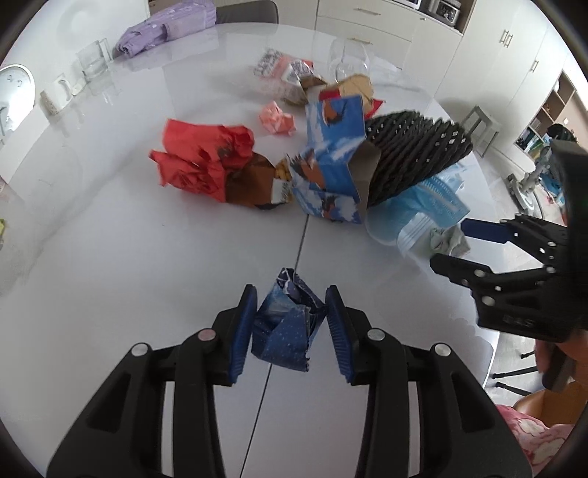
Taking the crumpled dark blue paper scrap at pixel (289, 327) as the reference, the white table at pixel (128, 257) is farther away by 6 centimetres.
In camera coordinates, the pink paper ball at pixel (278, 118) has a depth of 20 centimetres.
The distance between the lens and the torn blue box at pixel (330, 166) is 13 centimetres.
